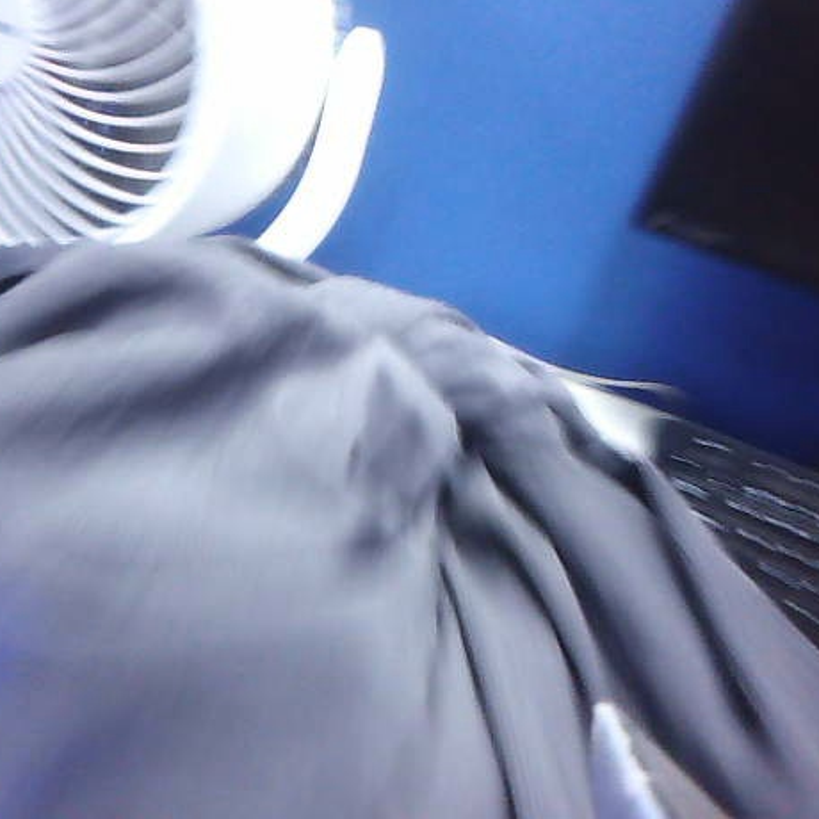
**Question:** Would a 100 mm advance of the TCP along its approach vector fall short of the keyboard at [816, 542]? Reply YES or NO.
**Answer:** YES

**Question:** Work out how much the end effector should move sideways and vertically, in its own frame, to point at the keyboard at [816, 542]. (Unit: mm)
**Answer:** right 239, then down 186

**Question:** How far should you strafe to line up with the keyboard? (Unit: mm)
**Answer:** right 239

